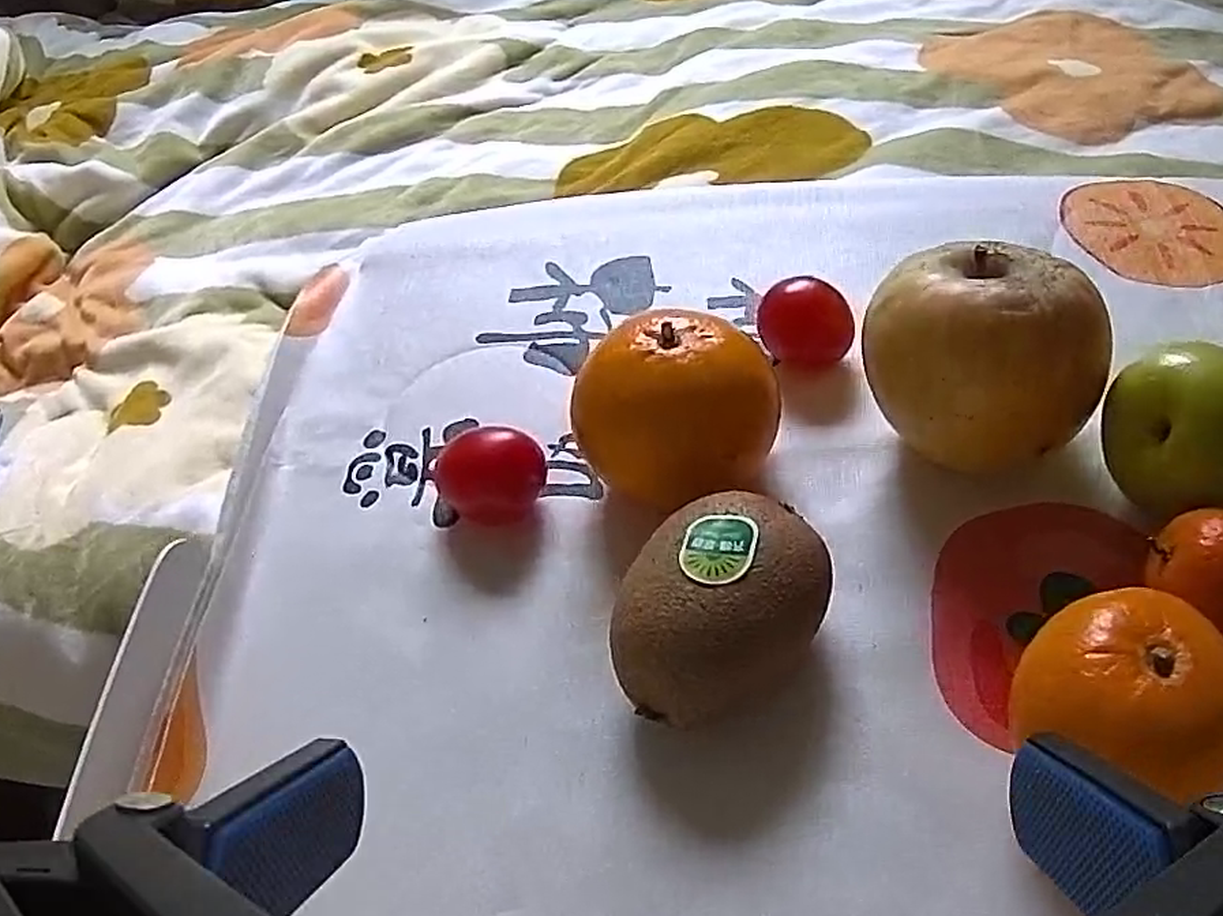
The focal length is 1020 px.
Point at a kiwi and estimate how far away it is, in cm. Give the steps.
Position in the image: (719, 608)
Endpoints: (649, 718), (784, 503)
Size in pixels = √((784 - 649)² + (718 - 503)²) = 254 px
Real size ≈ 6.2 cm
Depth = focal length · real size / size in pixels = 1020 · 6.2 / 254 = 24.9 cm
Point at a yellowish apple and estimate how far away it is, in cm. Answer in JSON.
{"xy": [985, 356], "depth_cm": 25.7}
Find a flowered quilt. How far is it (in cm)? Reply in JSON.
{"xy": [569, 90], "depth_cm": 92.7}
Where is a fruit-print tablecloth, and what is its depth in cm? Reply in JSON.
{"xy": [501, 799], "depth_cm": 24.4}
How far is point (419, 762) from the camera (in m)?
0.253
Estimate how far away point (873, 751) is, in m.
0.242
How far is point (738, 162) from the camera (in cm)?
76.1
